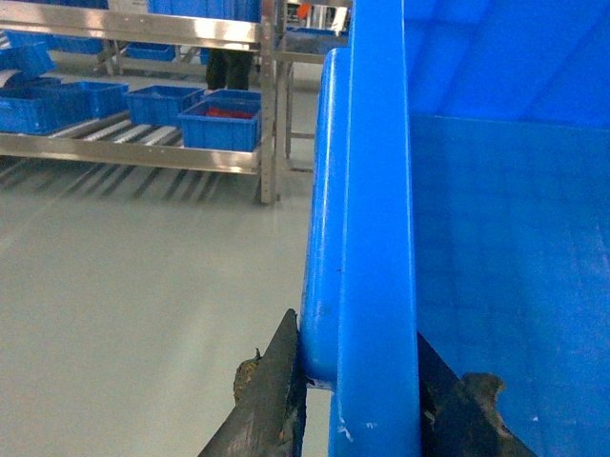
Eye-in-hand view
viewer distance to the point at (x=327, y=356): 79 mm
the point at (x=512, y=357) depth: 228 mm
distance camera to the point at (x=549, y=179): 280 mm
